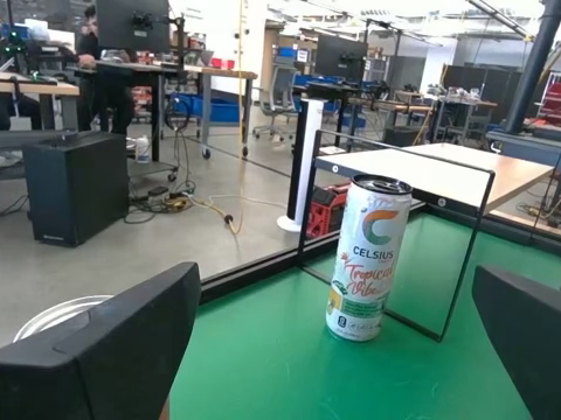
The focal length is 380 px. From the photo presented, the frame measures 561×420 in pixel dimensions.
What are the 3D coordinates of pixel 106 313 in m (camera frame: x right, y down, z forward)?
(-0.033, 0.020, 0.074)

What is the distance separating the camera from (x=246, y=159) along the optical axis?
13.211 ft

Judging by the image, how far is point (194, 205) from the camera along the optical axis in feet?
9.198

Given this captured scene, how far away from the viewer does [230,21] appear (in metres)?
3.749

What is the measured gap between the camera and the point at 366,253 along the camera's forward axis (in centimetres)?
32.7

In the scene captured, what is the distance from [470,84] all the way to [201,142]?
2.752 meters

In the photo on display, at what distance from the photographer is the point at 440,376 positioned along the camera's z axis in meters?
0.329

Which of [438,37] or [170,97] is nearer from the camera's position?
[170,97]

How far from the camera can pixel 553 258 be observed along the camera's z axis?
0.607 meters

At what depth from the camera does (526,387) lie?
0.083 meters

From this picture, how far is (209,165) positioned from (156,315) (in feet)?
12.096

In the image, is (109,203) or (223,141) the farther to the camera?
(223,141)

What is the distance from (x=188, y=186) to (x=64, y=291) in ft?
4.739

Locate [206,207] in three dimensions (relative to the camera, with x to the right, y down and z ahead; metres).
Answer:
(-0.537, -0.021, 2.802)

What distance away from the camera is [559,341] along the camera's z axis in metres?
0.073

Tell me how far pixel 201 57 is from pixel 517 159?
3.312 metres

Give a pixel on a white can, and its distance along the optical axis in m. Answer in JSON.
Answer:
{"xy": [364, 274], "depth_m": 0.335}

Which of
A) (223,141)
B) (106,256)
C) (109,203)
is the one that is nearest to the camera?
(106,256)
